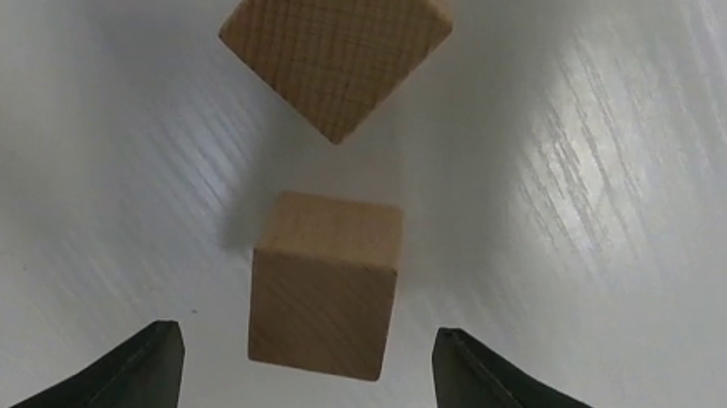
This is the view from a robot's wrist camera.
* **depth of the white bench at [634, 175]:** 6 inches
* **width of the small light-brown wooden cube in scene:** 1 inch
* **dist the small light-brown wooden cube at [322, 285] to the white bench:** 3 inches
